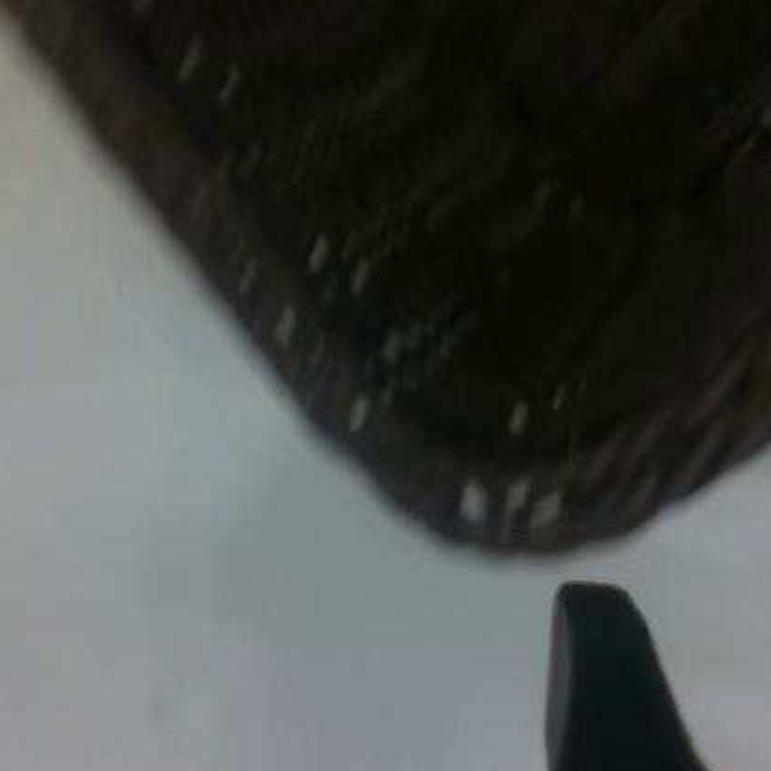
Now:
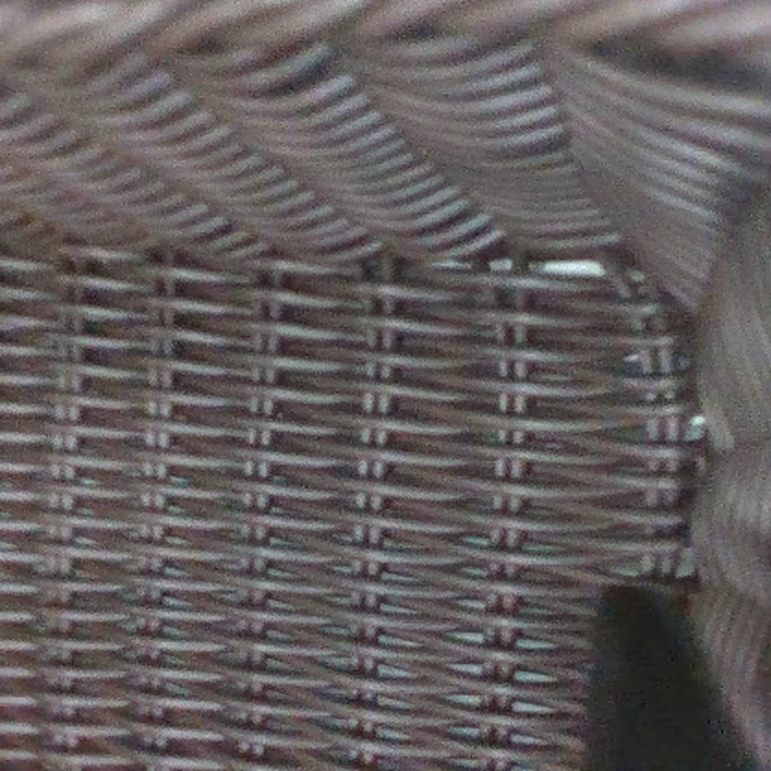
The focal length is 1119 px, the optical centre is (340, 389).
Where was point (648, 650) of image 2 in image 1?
on the gripper
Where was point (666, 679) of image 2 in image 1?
on the gripper
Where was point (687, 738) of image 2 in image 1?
on the gripper
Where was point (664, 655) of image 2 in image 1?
on the gripper
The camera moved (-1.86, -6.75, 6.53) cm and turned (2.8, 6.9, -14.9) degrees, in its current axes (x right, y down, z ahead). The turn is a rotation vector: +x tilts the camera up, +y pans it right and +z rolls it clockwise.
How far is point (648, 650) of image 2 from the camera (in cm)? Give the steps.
In image 1: it moves with the camera, so can't triangulate
Depth ≈ 10.8 cm
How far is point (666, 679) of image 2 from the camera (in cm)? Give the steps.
In image 1: it moves with the camera, so can't triangulate
Depth ≈ 10.2 cm
